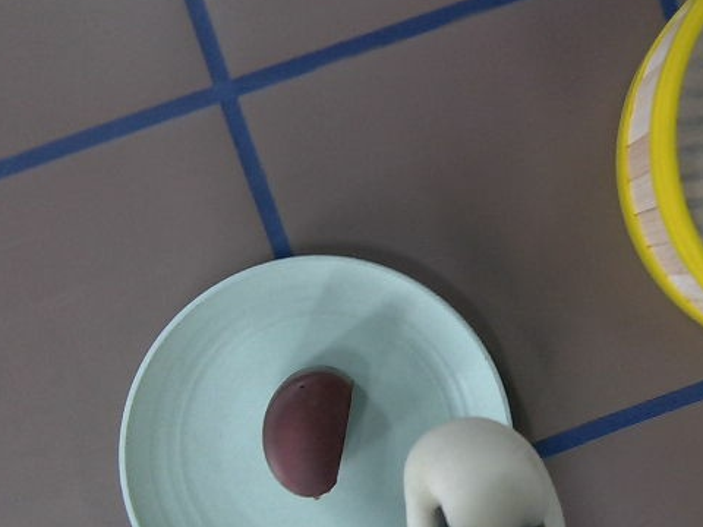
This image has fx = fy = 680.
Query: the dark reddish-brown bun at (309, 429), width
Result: 41 mm
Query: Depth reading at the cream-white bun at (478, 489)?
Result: 152 mm
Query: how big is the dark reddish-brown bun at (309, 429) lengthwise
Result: 61 mm
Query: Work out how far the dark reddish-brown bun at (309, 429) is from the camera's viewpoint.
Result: 326 mm
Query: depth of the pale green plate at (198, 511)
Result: 359 mm
